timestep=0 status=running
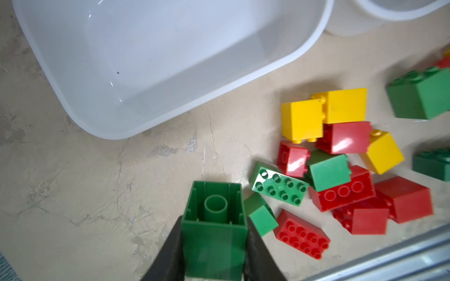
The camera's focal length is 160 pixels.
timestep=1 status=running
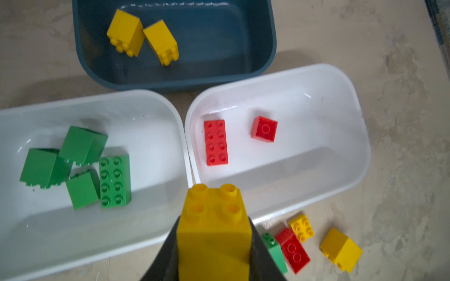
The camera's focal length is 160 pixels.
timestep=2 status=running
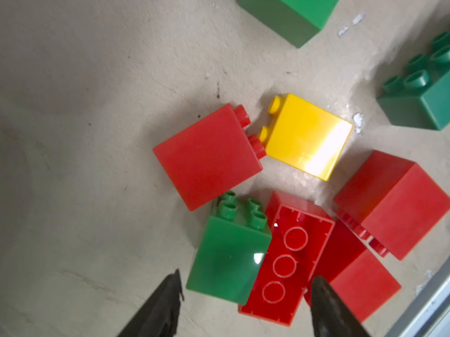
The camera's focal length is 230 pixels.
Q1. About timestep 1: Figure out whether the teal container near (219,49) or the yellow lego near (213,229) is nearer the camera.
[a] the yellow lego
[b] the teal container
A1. [a]

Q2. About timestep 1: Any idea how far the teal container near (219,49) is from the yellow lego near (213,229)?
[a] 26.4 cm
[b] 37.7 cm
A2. [a]

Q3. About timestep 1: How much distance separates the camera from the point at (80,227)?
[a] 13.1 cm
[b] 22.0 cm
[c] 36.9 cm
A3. [b]

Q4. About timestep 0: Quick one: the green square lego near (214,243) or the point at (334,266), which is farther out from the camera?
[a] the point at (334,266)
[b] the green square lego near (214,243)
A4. [a]

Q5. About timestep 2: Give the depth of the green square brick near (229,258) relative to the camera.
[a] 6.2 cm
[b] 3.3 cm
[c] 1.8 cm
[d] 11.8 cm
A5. [d]

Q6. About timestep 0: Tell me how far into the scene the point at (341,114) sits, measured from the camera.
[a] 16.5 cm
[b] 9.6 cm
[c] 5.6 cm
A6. [a]

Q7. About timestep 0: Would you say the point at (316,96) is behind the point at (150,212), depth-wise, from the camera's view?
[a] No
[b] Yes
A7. [a]

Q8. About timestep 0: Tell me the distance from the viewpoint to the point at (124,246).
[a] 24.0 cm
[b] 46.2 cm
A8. [a]

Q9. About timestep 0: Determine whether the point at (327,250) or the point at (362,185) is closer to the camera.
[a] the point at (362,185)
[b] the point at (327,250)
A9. [a]

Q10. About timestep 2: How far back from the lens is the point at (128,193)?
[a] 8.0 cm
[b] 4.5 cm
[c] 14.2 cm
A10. [c]

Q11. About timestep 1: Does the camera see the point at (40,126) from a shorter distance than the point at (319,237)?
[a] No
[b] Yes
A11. [b]

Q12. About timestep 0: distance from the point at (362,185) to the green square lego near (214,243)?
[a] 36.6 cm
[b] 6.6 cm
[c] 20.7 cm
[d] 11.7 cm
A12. [c]

